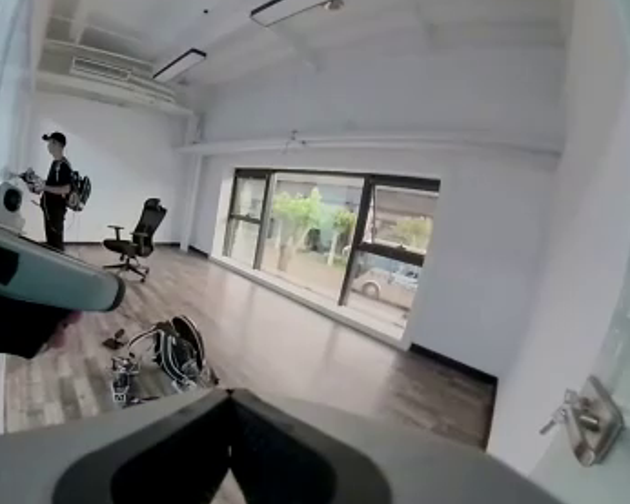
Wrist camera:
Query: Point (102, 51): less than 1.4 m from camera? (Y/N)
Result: N.
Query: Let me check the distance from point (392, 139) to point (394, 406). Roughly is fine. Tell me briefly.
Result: ~2.3 m
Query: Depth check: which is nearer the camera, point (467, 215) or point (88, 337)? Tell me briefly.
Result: Point (88, 337) sits closer.
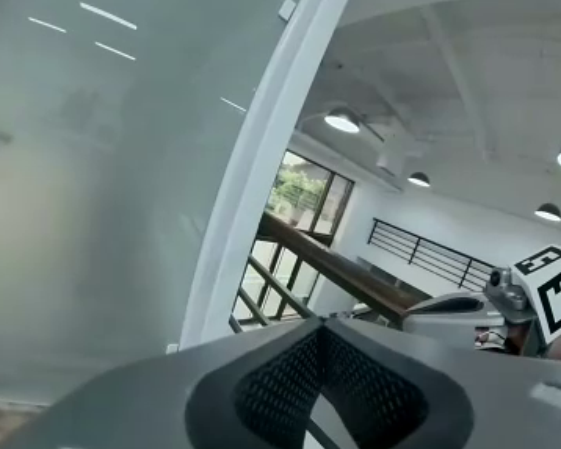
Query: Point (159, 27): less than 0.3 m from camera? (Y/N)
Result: N.
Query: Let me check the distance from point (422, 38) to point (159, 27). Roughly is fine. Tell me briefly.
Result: ~2.9 m
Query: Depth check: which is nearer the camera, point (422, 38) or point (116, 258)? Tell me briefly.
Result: Point (116, 258) sits closer.
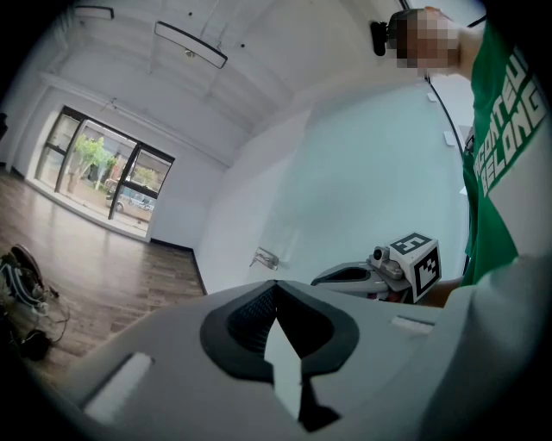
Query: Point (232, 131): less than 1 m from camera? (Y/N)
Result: N.
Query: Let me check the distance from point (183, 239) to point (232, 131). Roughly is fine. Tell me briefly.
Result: ~2.6 m
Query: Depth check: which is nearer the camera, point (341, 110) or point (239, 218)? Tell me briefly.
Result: Point (341, 110) sits closer.
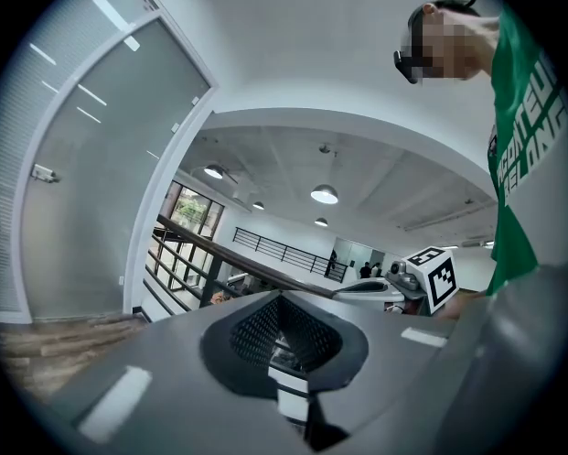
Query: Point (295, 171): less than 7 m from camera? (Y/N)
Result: Y.
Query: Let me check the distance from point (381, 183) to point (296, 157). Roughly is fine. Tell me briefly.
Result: ~2.5 m
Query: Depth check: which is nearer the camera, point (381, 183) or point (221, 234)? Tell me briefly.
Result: Point (381, 183) sits closer.
